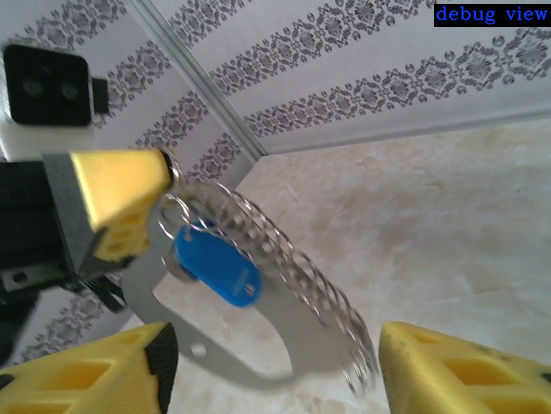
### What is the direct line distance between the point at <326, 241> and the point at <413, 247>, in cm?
13.5 cm

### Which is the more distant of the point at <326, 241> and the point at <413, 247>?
the point at <326, 241>

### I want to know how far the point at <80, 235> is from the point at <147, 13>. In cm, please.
75.9 cm

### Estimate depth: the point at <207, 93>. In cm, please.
83.5 cm

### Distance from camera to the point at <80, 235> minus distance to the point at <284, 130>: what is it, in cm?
-66.8 cm

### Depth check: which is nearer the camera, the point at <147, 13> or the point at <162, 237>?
the point at <162, 237>

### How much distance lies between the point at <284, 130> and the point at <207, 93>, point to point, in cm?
21.5 cm

